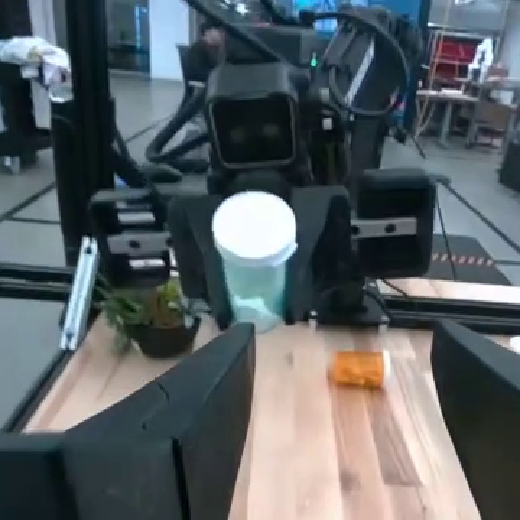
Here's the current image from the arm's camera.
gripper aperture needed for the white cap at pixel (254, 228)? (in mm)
Approximately 27 mm

